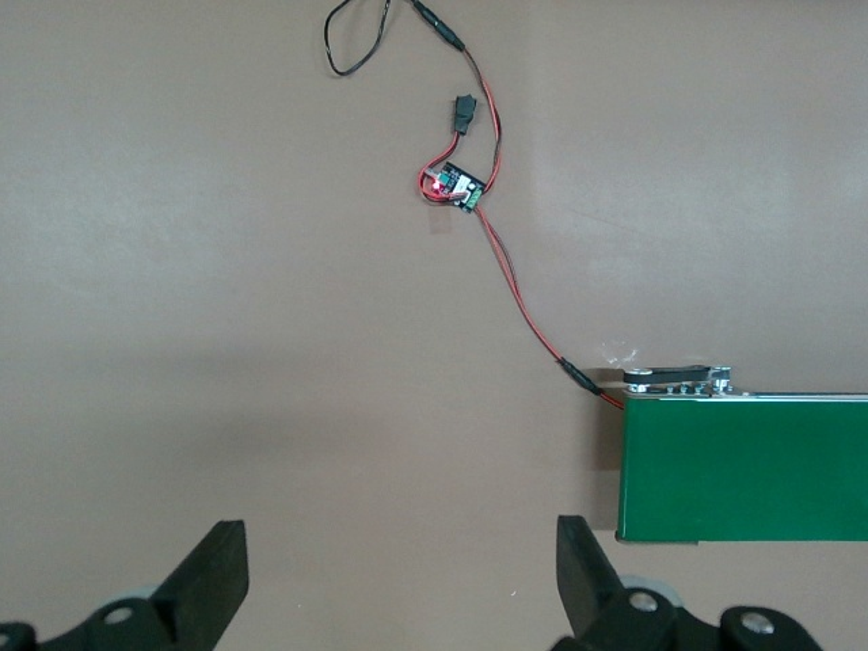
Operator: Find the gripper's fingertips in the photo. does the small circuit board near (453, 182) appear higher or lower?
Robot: Higher.
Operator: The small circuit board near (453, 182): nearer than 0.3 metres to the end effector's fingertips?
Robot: No.
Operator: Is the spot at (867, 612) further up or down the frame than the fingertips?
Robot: Down.
